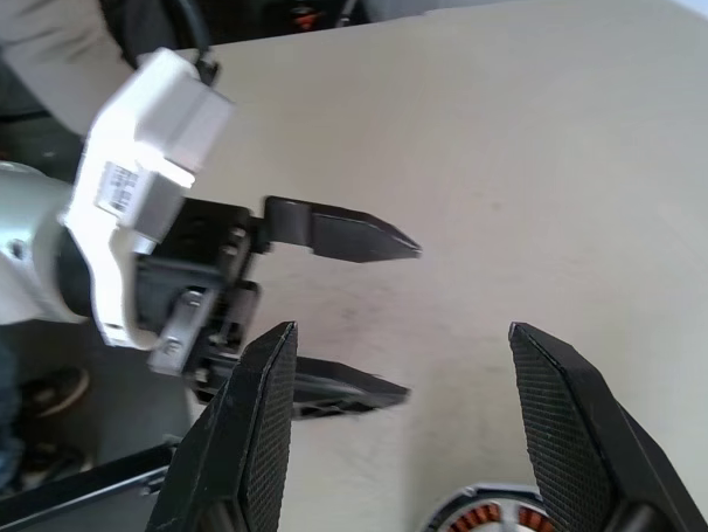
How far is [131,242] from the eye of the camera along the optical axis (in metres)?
0.15

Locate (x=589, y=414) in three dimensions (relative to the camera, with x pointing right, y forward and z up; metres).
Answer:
(0.037, 0.072, -0.023)

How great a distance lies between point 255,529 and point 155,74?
116 mm

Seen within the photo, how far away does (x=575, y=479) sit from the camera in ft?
0.24

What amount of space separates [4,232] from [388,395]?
152mm

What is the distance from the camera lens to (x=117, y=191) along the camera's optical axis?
126 millimetres

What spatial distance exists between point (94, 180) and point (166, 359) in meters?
0.06

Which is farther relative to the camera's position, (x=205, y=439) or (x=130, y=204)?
(x=130, y=204)

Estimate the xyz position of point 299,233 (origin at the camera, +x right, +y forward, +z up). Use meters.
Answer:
(-0.024, 0.203, 0.014)

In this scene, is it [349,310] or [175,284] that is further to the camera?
[349,310]

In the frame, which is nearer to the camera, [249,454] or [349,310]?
[249,454]

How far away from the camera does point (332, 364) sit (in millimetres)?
169

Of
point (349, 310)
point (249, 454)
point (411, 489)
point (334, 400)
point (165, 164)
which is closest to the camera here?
point (249, 454)

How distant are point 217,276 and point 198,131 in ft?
0.17

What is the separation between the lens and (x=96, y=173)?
123mm

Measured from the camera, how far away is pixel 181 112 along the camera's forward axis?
12.7 cm

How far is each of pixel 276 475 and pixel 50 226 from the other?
0.14 m

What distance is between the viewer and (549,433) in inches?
3.30

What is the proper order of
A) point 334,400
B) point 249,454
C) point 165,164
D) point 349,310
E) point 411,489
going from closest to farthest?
point 249,454 < point 165,164 < point 334,400 < point 411,489 < point 349,310

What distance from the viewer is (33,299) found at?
17.5 centimetres

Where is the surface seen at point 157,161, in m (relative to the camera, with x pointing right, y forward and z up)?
(-0.052, 0.121, 0.027)

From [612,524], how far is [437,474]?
181mm

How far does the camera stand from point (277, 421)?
3.18 inches
